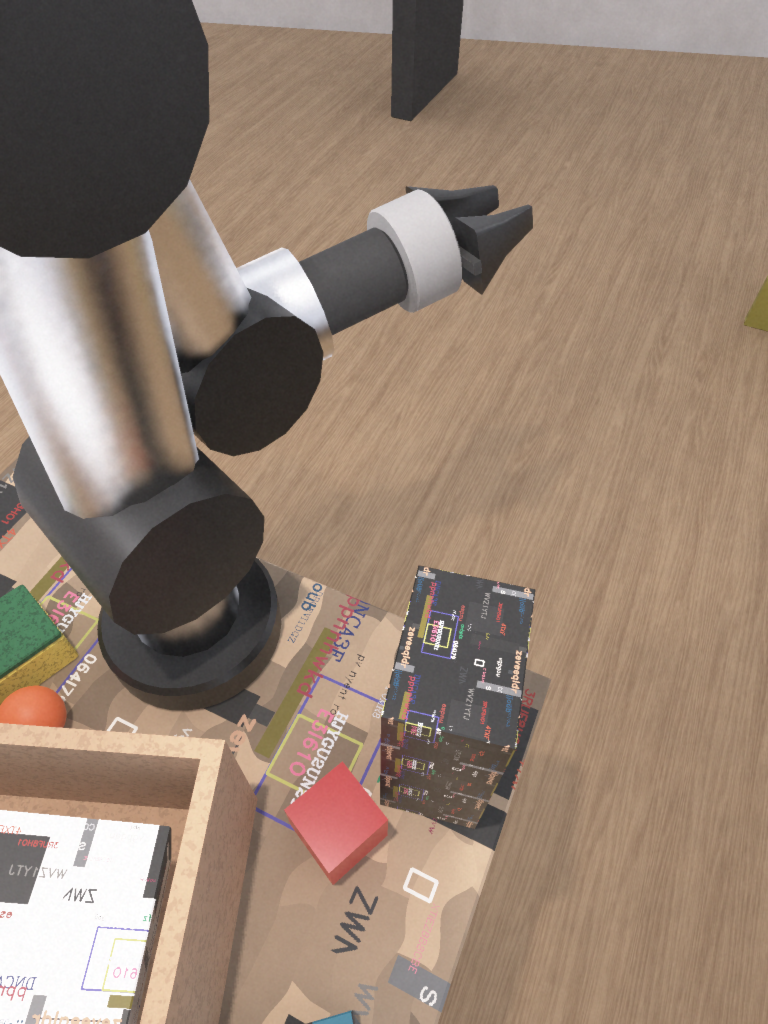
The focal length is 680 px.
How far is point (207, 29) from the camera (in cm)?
286.5
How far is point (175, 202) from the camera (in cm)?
28.4
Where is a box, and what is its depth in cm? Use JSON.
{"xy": [454, 695], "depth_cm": 32.3}
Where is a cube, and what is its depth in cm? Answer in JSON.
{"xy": [337, 822], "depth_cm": 40.1}
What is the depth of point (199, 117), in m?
0.227
